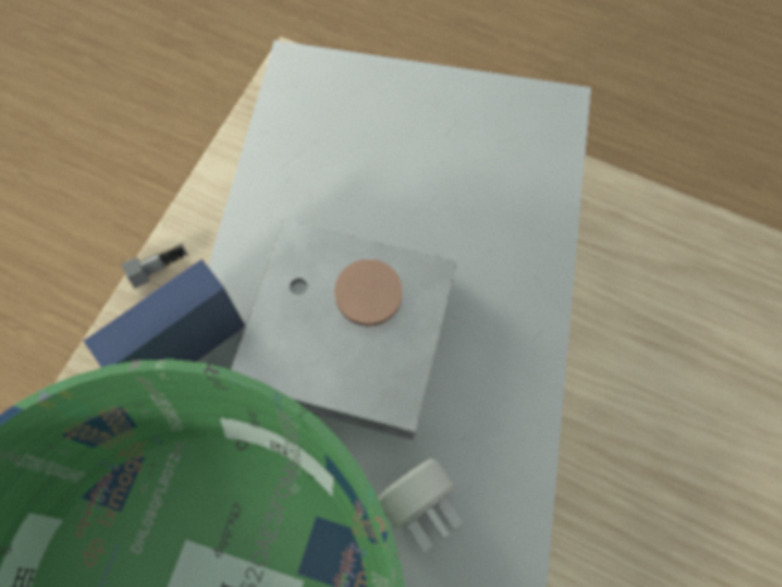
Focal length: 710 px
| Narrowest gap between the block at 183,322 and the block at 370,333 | 0.3 inches |
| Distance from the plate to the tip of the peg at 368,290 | 0.3 inches |
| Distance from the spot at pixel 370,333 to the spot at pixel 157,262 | 6.1 inches |
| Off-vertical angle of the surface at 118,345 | 90 degrees |
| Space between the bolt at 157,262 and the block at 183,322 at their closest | 1.5 inches |
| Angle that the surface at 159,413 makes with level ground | 82 degrees |
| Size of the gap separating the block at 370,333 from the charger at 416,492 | 0.7 inches |
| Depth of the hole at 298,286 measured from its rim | 0.3 inches |
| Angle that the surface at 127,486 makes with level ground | 0 degrees |
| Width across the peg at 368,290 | 1.7 inches |
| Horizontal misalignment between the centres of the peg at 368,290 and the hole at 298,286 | 1.8 inches |
